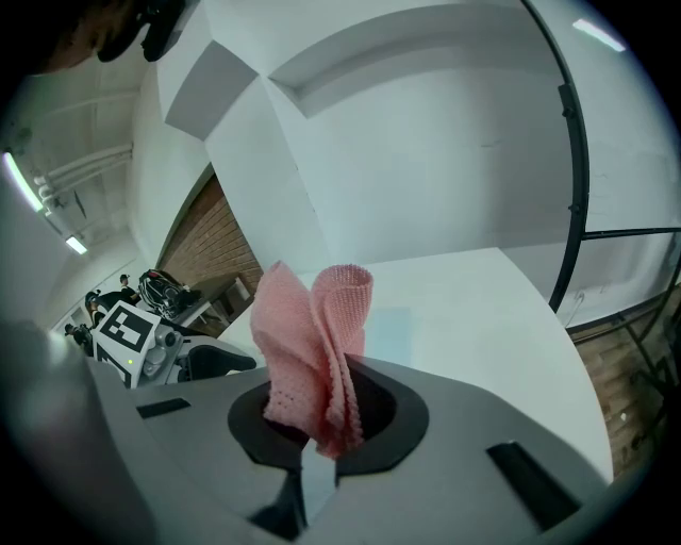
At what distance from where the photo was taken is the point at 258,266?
3.519ft

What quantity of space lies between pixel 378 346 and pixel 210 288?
1409 millimetres

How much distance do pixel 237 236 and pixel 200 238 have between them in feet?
2.088

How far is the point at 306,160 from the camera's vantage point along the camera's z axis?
46.6 cm

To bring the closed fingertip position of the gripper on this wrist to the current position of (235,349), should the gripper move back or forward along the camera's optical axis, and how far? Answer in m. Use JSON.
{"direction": "forward", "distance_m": 0.101}

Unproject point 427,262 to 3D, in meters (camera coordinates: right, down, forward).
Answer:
(0.251, -0.030, 0.438)

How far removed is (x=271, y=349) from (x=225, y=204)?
46.88 inches

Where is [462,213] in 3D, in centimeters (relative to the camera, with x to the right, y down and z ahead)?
(44.3, -21.8, 49.0)

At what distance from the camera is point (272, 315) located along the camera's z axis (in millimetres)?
89

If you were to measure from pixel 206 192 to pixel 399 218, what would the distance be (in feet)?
4.175

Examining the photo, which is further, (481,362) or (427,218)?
(427,218)

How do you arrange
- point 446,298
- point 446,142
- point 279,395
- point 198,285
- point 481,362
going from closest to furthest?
point 279,395 < point 481,362 < point 446,298 < point 446,142 < point 198,285

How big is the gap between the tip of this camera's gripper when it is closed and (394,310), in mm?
250

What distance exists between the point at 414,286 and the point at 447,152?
47.7 centimetres

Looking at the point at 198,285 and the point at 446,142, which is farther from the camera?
the point at 198,285

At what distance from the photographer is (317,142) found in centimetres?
52.6

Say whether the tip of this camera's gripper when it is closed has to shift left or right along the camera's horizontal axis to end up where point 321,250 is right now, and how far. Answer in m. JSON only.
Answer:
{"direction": "left", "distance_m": 0.062}

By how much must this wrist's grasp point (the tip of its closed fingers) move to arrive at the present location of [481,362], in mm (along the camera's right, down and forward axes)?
(207, 75, 62)

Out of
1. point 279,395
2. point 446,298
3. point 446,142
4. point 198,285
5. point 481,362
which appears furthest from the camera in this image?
point 198,285

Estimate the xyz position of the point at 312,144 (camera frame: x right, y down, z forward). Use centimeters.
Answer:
(-10.9, -48.0, 50.3)

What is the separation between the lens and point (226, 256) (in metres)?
1.170

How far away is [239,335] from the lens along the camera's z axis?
40.4 cm

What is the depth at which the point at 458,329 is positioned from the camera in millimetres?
230

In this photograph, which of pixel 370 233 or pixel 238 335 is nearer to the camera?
pixel 238 335

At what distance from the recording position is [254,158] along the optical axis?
0.446 meters

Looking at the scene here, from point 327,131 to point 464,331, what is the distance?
0.738m

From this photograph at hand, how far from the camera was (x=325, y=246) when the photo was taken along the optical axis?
542mm
